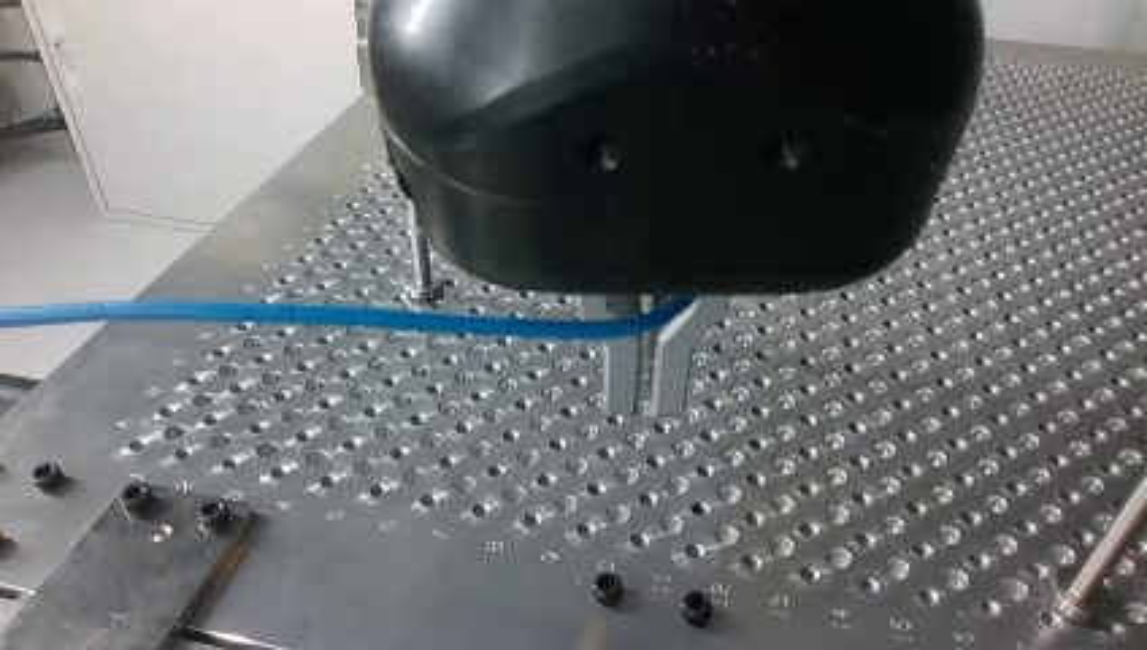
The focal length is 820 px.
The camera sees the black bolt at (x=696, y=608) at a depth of 28 centimetres.
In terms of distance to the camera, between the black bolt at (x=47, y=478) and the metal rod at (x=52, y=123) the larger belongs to the metal rod.
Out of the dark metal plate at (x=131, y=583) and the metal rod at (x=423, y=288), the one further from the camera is the metal rod.
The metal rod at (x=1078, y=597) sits 28 centimetres from the camera.
